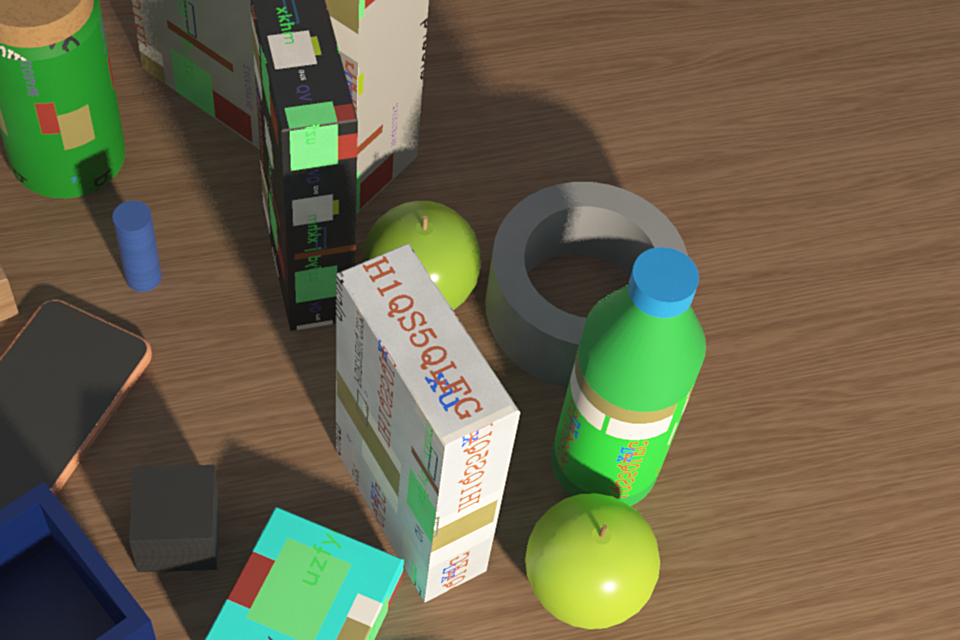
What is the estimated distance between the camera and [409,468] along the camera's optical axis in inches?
28.34

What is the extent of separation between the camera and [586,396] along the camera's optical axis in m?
0.759

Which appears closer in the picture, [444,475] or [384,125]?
[444,475]

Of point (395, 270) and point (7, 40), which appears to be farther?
point (7, 40)

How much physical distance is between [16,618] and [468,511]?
9.42 inches

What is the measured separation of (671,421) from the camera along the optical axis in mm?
767

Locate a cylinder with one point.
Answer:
(137, 245)

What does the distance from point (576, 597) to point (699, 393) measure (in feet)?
0.569

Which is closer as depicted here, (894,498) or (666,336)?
(666,336)

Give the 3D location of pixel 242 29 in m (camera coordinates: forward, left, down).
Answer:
(0.865, 0.133, -0.162)

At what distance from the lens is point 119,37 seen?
0.988 meters

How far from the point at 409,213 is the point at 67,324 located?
0.201 metres

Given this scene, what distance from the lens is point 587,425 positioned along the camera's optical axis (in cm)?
77.5

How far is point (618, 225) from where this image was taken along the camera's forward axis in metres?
0.894

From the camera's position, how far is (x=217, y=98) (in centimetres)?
93.8

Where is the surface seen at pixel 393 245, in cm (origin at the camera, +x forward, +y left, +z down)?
(85.0, 4.7, -4.1)

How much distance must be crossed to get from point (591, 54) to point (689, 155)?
99mm

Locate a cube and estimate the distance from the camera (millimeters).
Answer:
[174,518], 771 millimeters

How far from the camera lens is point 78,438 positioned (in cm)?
82.6
